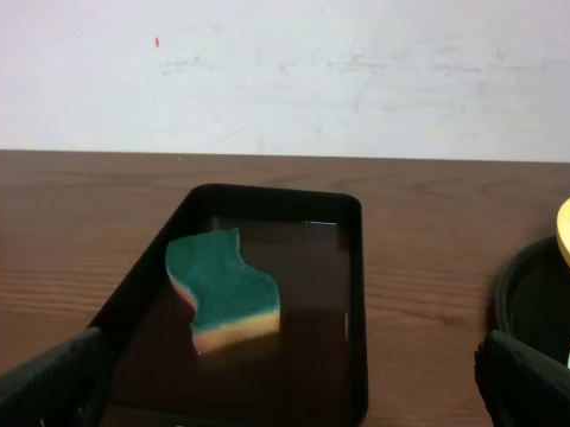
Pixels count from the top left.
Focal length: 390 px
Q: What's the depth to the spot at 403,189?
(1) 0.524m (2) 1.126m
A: (1) 0.524m
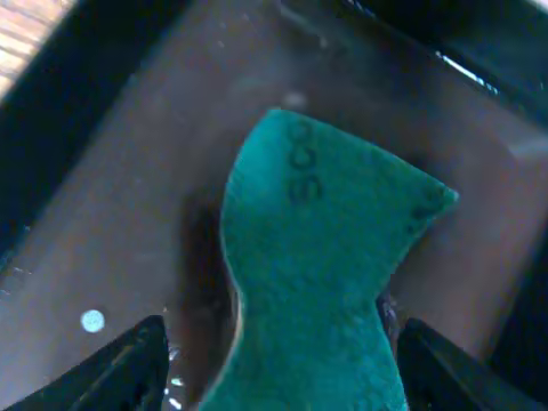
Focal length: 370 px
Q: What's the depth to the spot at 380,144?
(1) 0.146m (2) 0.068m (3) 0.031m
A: (1) 0.146m
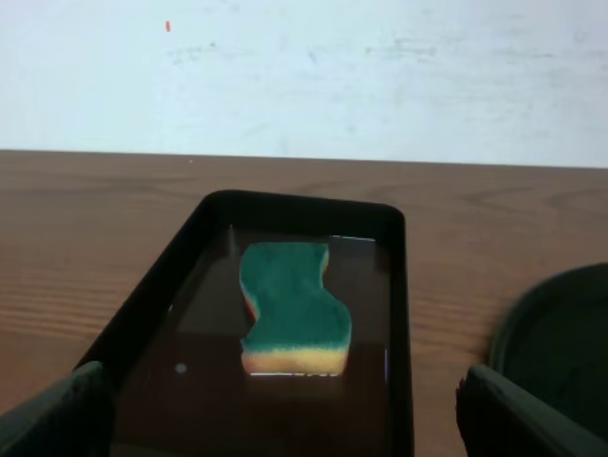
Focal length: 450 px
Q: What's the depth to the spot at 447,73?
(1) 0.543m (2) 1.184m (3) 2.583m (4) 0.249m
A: (1) 0.543m
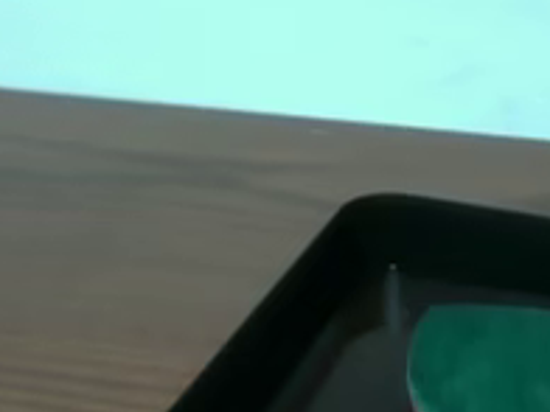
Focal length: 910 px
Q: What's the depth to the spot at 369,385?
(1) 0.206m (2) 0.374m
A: (2) 0.374m
